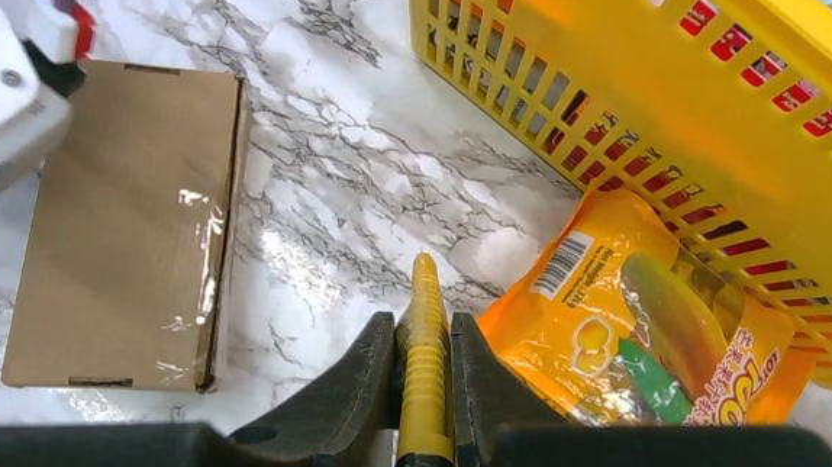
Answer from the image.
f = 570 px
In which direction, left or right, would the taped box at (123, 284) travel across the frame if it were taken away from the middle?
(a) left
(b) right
(a) left
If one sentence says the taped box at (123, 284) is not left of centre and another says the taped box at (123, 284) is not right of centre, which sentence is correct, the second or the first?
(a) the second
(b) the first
(a) the second
